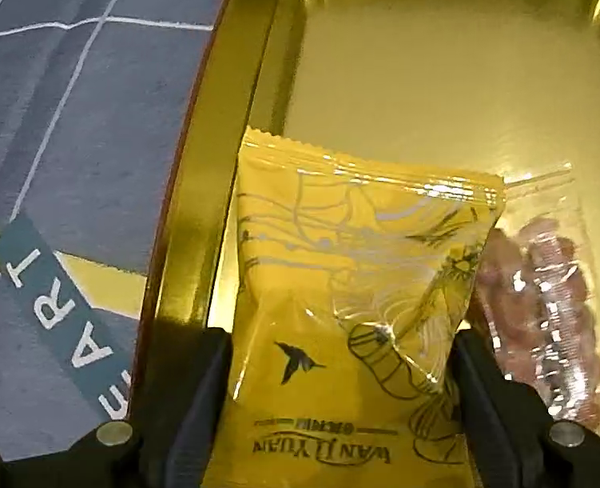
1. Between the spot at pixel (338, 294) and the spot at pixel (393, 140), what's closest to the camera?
the spot at pixel (338, 294)
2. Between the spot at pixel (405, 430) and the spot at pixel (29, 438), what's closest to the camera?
the spot at pixel (405, 430)
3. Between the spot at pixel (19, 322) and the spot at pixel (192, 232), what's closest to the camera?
the spot at pixel (192, 232)
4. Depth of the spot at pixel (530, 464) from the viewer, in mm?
67 mm
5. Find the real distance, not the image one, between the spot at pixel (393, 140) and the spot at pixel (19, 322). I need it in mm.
174 mm
